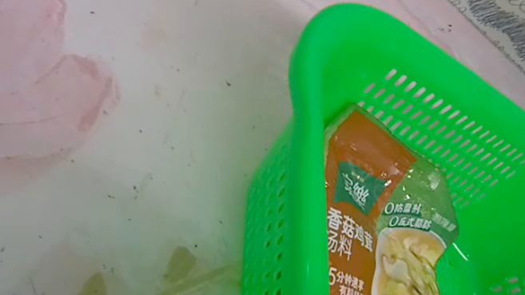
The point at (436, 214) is 3.5 cm above the table.
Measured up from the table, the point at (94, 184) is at 0.0 cm.
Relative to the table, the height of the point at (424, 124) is 6.8 cm.
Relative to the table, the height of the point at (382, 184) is 3.5 cm.
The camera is 22.3 cm above the table.
